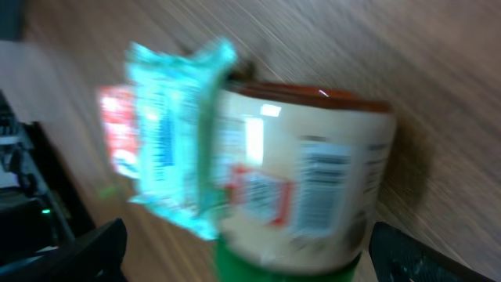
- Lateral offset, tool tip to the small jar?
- Right 1.9 centimeters
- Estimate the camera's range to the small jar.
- 8.3 centimeters
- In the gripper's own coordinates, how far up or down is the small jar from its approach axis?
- Up 3.7 centimeters
